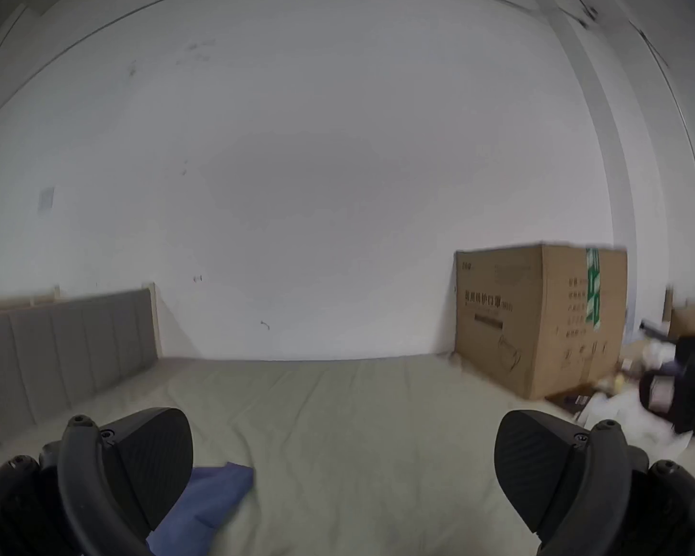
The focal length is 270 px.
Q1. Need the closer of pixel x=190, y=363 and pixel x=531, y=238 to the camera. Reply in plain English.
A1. The nearer one is pixel x=190, y=363.

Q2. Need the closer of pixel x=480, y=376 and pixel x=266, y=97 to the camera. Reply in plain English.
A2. The nearer one is pixel x=480, y=376.

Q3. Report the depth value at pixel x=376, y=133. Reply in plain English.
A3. Roughly 1.2 m.

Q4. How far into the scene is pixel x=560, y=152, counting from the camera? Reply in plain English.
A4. Around 1.3 m.

